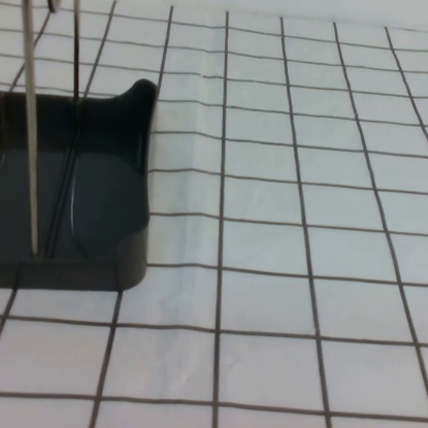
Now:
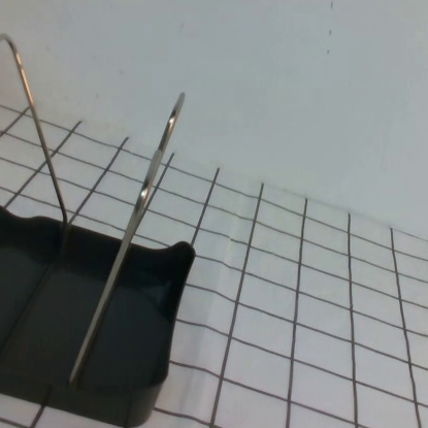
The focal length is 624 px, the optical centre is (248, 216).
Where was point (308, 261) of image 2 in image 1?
[297, 80]
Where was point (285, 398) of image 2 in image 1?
[300, 223]
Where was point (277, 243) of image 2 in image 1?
[258, 70]
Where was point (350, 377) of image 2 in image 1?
[369, 187]
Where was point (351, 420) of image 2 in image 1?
[380, 229]
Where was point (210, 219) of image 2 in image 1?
[174, 60]
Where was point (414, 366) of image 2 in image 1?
out of view
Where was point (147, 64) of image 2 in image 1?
out of view
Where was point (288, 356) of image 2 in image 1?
[294, 180]
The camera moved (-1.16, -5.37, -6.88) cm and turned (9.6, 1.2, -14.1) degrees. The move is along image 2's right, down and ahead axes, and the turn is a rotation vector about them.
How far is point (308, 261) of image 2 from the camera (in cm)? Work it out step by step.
In image 1: (297, 80)
Lens distortion: small
With the camera's turn undone = (297, 80) rotated by (-9.6, -1.2, 14.1) degrees = (301, 200)
Shift in y = 200 - 261 = -61 px
Pixels from centre = 200 - 216 = -16 px
Depth = (focal length * move down - pixels from centre * move ahead) / shift = (624 * (-5.37) - (-16) * (-6.88)) / (-61) = (-3350.88 - 110.08) / (-61) = -3460.96 / (-61) = 56.7 cm
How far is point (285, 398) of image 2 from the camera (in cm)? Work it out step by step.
In image 1: (300, 223)
Lens distortion: small
With the camera's turn undone = (300, 223) rotated by (-9.6, -1.2, 14.1) degrees = (271, 339)
Shift in y = 339 - 398 = -59 px
Pixels from centre = 339 - 216 = 123 px
Depth = (focal length * move down - pixels from centre * move ahead) / shift = (624 * (-5.37) - 123 * (-6.88)) / (-59) = (-3350.88 - (-846.24)) / (-59) = -2504.64 / (-59) = 42.5 cm
